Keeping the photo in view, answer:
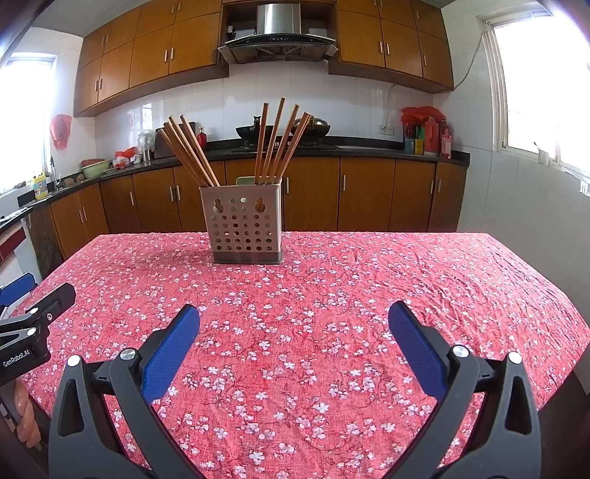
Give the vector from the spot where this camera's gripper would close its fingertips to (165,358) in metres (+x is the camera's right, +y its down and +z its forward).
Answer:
(-0.053, 0.011, -0.059)

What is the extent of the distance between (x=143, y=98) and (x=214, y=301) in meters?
2.40

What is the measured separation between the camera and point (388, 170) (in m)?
1.48

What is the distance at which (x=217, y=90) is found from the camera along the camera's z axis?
164.1cm

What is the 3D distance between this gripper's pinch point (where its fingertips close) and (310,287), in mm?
218

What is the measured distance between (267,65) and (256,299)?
2074mm

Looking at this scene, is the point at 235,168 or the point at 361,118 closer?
the point at 235,168

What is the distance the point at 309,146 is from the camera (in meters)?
1.56

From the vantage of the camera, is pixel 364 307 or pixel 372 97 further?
pixel 372 97

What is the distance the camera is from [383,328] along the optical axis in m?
0.26

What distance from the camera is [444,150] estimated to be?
150.8cm

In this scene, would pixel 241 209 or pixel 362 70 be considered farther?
pixel 362 70

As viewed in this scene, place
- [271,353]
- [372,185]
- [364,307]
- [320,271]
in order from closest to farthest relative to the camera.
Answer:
[271,353]
[364,307]
[320,271]
[372,185]

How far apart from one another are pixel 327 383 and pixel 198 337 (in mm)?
159

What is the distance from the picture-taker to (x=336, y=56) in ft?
4.43

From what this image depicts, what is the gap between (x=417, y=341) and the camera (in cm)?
7.5

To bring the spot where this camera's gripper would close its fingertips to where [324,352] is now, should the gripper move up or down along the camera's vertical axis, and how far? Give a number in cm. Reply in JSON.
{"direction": "down", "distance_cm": 8.9}

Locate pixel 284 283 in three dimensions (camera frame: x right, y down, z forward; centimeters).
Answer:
(-1.6, 6.9, 35.1)

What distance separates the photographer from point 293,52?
1380mm

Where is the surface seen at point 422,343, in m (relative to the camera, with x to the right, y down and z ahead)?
(0.050, 0.041, 0.072)

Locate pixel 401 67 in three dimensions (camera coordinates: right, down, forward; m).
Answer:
(0.874, -1.404, 1.312)

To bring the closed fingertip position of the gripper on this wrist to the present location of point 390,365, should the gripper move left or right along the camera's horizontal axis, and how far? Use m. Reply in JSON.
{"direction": "right", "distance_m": 0.103}

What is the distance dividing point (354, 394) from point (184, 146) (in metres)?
0.38

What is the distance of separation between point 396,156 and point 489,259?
4.090 feet

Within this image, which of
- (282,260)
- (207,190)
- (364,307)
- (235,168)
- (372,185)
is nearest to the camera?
(364,307)

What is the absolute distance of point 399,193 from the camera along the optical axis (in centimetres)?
155.5

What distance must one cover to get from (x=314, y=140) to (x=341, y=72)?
75.7cm
